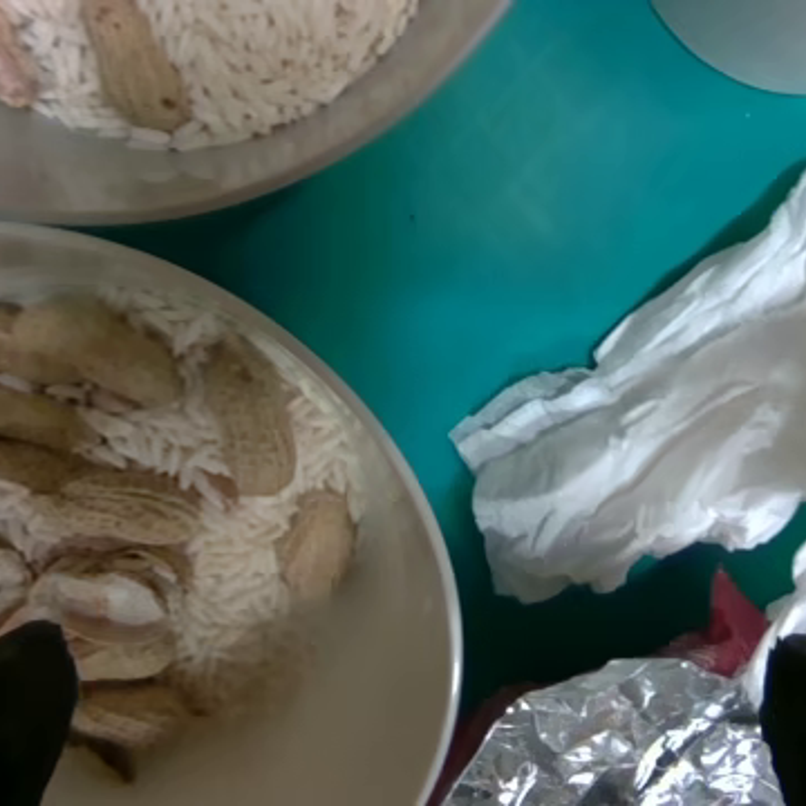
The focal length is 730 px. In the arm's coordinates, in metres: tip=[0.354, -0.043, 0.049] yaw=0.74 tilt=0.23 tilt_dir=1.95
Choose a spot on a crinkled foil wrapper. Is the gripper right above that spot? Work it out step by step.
Crinkled foil wrapper: pixel (639, 735)
Going straight down, the gripper lands at: (407, 603)
Offset right in the image: about 0.042 m
Offset up in the image: about -0.031 m
Image right, in the arm's axes = (cos(yaw), sin(yaw)) = (cos(0.74), sin(0.74)) = (0.738, 0.674)
Image up, in the arm's axes = (-sin(yaw), cos(yaw)) = (-0.674, 0.738)
Move = offset right * image right + offset up * image up = 0.042 * (0.738, 0.674) + (-0.031) * (-0.674, 0.738) = (0.052, 0.005) m
Target = tip + move = (0.354, -0.043) + (0.052, 0.005) = (0.406, -0.038) m
Distance to move = sqrt(0.052^2 + 0.005^2) = 0.052 m
Lined up (within 0.02 m)? 0.052 >= 0.02, so no
